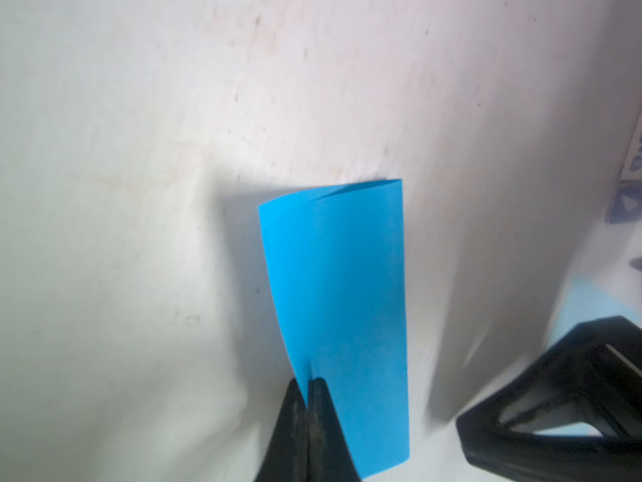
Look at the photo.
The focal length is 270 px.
Order the spot at (529, 250) and the spot at (259, 256) by distance to the camera: which is closest? Return JSON.
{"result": "spot at (259, 256)"}

Tell me if the spot at (615, 70) is farther away than the spot at (223, 44). Return JSON.
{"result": true}

Estimate the true distance between the spot at (567, 200) and the spot at (458, 211). Use inches. Return JSON.
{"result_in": 3.1}

Please give distance of the spot at (223, 44) from the spot at (259, 256). Use inches. Return JSON.
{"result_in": 2.0}

How far back from the lens is the spot at (458, 211), in inches? Return JSON.
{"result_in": 4.4}

What distance is the spot at (567, 200) from the camera at, in inches? Return JSON.
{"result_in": 5.7}

